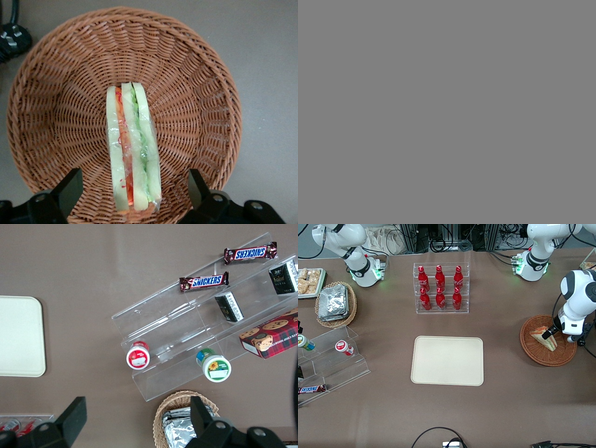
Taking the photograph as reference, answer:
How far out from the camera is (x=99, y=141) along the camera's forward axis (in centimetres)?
26.7

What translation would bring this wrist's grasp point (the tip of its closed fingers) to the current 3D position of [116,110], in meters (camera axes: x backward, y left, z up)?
(-0.049, 0.027, 0.057)

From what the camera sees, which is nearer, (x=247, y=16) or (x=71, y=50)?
(x=71, y=50)

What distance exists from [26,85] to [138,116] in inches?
5.69

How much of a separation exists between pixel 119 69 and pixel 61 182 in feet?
0.550

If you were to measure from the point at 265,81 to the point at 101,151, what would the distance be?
0.268m

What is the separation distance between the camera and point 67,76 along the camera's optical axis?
254 millimetres

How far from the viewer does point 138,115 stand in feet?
0.697

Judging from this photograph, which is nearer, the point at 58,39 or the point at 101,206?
the point at 58,39

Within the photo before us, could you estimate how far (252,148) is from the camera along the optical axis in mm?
286

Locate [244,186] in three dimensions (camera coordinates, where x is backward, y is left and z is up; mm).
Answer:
(-296, -155, -119)

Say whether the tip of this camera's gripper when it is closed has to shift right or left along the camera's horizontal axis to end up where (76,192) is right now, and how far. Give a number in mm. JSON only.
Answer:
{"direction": "left", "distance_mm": 44}

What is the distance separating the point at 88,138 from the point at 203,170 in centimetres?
17.2

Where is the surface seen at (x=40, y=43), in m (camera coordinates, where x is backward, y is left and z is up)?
(-0.208, 0.127, 0.082)

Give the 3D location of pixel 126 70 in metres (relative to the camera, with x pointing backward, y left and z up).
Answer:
(-0.249, 0.034, 0.061)

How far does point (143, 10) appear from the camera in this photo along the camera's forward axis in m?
0.202

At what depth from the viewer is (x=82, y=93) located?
255 millimetres

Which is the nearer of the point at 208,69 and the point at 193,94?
the point at 208,69

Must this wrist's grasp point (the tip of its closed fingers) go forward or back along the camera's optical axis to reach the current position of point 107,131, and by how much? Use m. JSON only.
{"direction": "forward", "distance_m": 0.044}

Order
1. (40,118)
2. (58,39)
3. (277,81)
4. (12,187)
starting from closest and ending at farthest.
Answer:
1. (58,39)
2. (40,118)
3. (277,81)
4. (12,187)

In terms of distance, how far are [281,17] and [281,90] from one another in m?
0.103

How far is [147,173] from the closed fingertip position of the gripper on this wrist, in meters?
0.014

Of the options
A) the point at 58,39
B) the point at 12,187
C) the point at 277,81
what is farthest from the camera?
the point at 12,187

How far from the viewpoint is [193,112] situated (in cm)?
26.2

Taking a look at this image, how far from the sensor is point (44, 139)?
0.255 m

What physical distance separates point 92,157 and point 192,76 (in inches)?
7.35

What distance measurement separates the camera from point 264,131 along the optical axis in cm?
28.2
